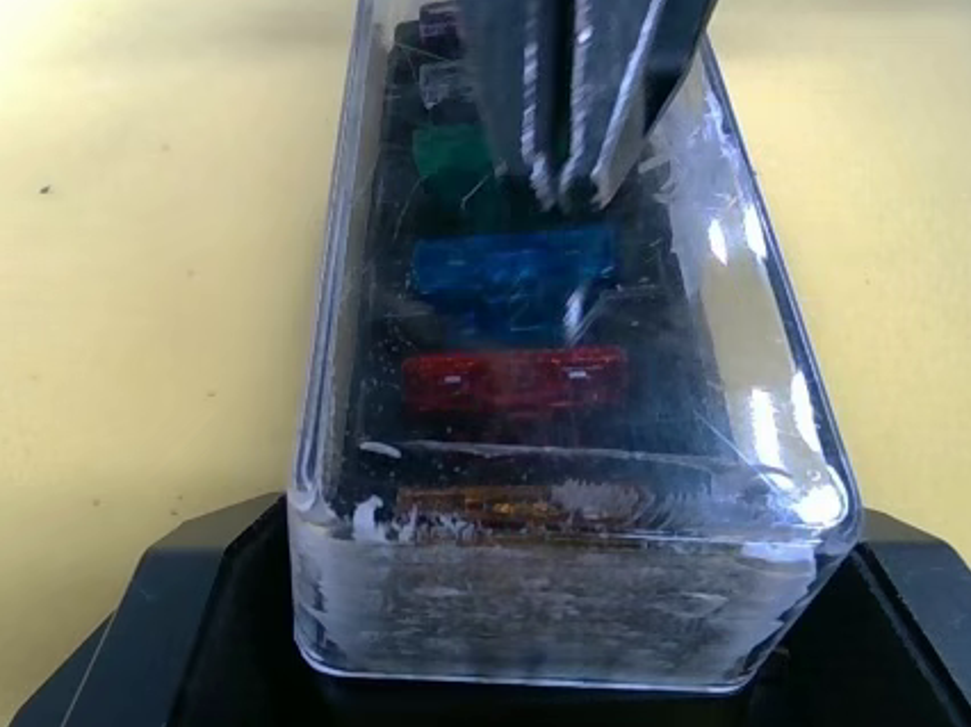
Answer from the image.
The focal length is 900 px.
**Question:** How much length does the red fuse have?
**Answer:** 1.7 cm.

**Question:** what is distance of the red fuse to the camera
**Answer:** 7.0 cm.

